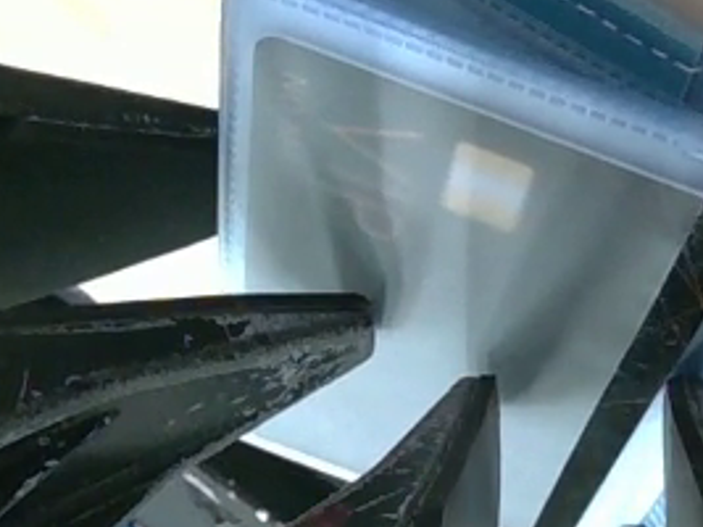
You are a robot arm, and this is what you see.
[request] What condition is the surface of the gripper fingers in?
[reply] Scratched and worn
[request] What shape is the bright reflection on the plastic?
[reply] Roughly square
[request] Please report the distance between the lens and pixel (546,312). I need it in centimetres. Number only.
[reply] 13.4
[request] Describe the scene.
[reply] A close-up shows a clear, glossy plastic sleeve or pouch with a stitched-looking, pale blue border. Dark, scratched gripper fingers reach in from the left and bottom, and their blurry reflections show on the plastic. A bit of darker blue material with light stitching is at the top right.
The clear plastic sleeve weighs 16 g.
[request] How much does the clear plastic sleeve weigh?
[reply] 16 g
